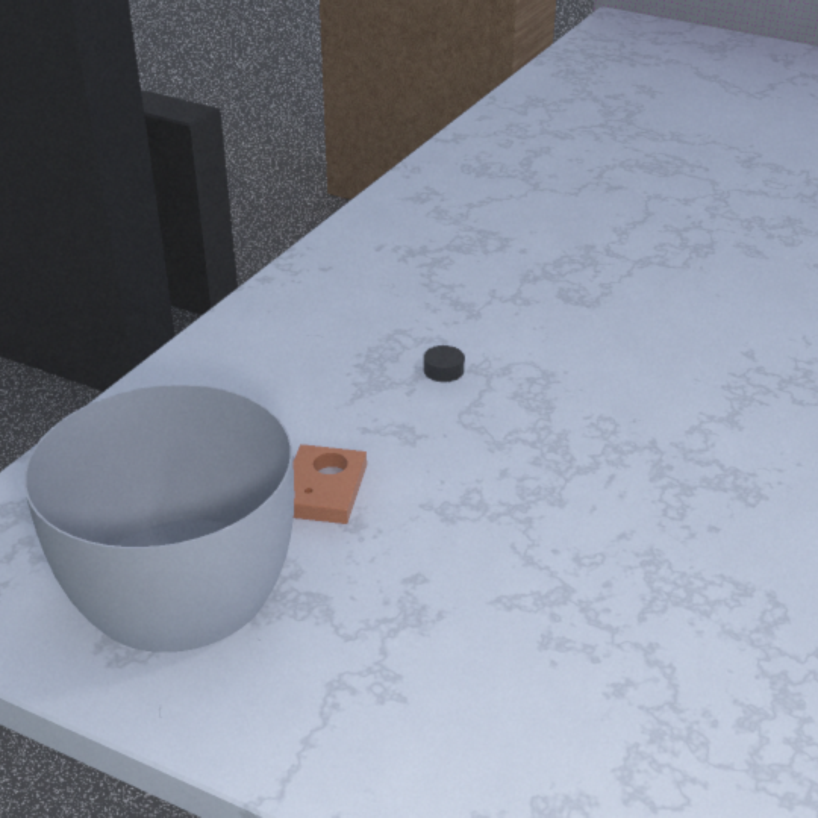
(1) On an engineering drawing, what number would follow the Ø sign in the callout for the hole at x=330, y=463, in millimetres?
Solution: 23
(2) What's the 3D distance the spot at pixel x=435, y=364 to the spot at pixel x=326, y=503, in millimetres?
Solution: 176
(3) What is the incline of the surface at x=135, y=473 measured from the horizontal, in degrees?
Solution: 78
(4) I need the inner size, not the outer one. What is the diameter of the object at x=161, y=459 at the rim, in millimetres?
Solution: 142
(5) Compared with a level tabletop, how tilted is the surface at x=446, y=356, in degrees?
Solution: 0
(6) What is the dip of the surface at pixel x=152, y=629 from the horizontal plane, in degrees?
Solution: 76
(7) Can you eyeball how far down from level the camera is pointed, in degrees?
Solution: 36
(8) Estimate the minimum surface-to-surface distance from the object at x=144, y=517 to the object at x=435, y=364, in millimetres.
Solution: 200
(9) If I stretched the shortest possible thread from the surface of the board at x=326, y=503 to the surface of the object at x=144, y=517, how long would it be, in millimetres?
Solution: 19
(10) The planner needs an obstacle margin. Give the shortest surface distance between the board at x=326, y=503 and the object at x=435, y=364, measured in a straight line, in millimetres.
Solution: 113
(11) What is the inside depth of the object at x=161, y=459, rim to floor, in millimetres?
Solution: 94
